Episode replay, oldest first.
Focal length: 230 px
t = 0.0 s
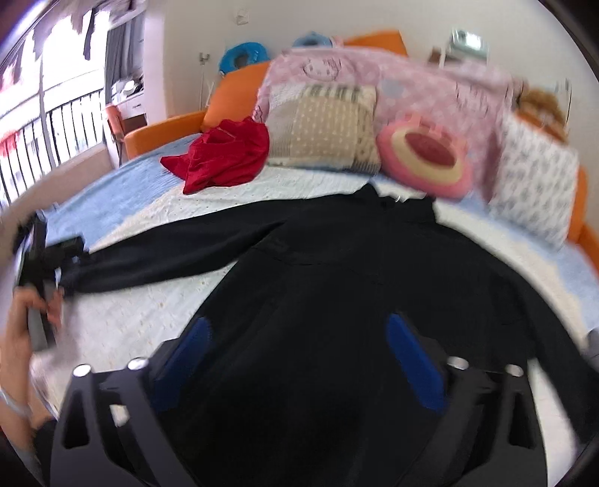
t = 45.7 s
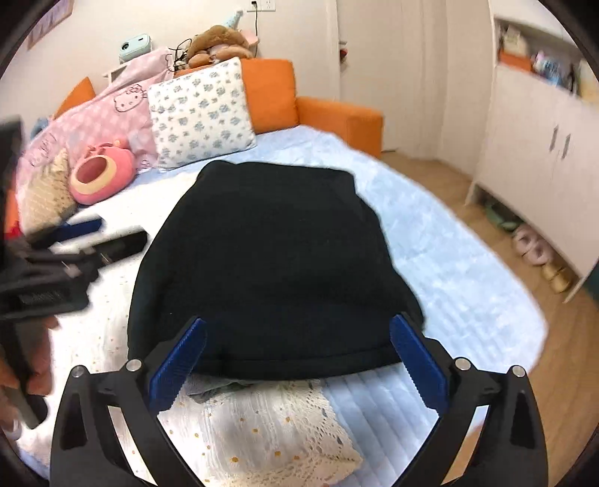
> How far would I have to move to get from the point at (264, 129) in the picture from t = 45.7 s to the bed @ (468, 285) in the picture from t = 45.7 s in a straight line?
roughly 0.958 m
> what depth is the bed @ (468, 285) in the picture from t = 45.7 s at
Somewhere near 0.244 m.
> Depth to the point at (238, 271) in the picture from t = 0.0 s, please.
0.295 m.
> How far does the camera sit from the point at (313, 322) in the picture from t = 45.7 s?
Close to 0.143 m.
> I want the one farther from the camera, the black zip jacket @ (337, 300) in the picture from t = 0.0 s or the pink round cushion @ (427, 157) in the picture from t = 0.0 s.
The pink round cushion is deeper.
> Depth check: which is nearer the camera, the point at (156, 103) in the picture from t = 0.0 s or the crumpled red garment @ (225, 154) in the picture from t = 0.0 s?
It's the crumpled red garment @ (225, 154) in the picture from t = 0.0 s.
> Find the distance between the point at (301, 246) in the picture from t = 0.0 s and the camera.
0.347 m.
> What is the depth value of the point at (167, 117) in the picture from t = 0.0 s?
It's 1.052 m away.
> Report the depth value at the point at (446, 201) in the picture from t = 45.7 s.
It's about 1.242 m away.
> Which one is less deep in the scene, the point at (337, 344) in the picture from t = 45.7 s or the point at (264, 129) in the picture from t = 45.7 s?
Should be the point at (337, 344) in the picture from t = 45.7 s.
